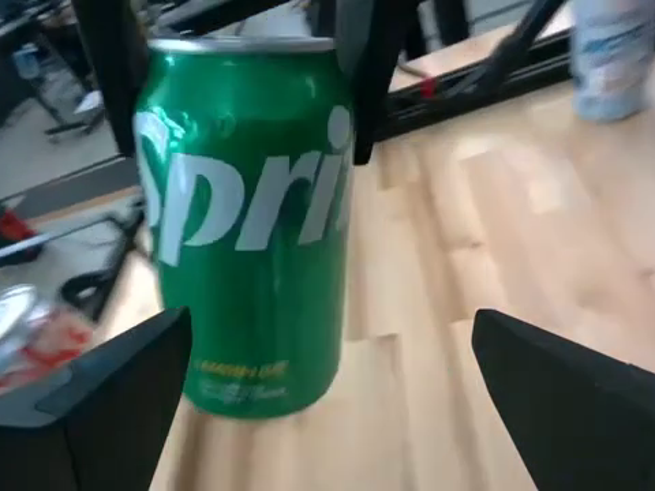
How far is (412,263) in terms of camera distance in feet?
1.341

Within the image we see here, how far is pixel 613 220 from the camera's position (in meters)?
0.366

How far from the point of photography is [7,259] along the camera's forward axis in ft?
8.399

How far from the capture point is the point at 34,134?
425.6 centimetres

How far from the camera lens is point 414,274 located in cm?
40.1

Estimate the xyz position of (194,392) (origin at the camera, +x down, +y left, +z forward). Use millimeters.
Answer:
(50, 45, 146)

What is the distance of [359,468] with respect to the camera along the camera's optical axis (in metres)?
0.303

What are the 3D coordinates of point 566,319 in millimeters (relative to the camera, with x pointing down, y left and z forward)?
(53, -168, 324)

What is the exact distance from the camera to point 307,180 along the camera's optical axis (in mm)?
116

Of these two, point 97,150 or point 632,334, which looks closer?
point 632,334

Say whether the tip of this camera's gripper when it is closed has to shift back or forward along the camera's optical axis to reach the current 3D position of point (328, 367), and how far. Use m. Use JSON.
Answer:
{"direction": "forward", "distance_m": 0.055}

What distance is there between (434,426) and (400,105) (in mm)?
383

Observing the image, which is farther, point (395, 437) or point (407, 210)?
point (407, 210)

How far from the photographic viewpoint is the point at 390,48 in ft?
0.423

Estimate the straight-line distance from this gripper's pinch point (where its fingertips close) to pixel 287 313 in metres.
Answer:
0.029

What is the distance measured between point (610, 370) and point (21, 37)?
446.0 cm

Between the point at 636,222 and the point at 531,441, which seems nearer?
the point at 531,441

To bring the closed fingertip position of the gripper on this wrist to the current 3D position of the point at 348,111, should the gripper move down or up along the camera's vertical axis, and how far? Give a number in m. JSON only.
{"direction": "up", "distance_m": 0.057}

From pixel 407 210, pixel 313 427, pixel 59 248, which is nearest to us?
pixel 313 427

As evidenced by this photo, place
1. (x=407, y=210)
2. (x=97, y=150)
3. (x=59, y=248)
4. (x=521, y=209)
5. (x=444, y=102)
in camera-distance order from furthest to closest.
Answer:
(x=97, y=150), (x=59, y=248), (x=444, y=102), (x=407, y=210), (x=521, y=209)

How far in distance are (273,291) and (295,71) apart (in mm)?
60

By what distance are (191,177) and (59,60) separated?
4.636 meters

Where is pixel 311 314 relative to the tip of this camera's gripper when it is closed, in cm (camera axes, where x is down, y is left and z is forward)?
(0.2, 0.7, 3.2)

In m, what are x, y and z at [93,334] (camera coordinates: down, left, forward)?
(0.070, 0.183, 0.330)

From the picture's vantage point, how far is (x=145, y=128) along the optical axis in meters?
0.111

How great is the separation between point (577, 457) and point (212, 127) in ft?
0.324

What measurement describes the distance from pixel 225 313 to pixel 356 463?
22.5 cm
